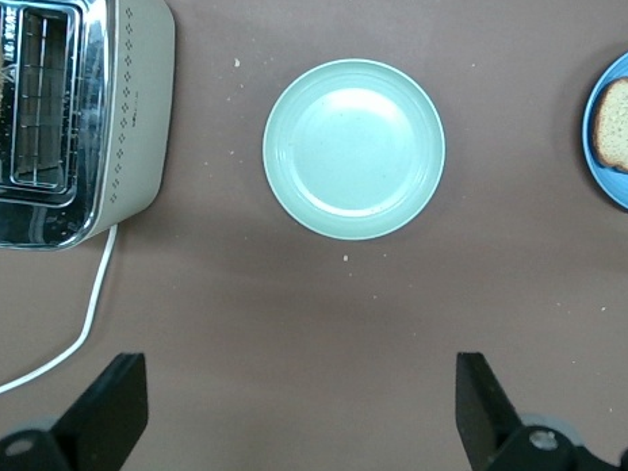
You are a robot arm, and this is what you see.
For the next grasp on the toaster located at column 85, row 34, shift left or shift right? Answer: left
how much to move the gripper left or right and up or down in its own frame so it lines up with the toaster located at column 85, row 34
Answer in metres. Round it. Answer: left 0.18 metres and up 0.14 metres
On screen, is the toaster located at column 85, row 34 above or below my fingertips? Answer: above
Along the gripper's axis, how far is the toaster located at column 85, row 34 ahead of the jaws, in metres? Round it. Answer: ~0.25 metres
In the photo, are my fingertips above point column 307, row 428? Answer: yes
